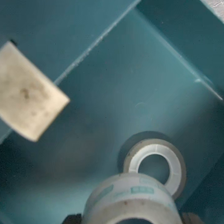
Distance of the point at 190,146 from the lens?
18.3 centimeters
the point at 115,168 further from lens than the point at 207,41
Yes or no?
yes
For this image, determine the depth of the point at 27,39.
6.3 centimeters
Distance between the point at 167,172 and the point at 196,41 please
9.9 centimeters
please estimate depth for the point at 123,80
19.1 centimeters
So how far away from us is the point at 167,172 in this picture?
16.7 centimeters
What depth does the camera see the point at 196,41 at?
15.0 centimeters
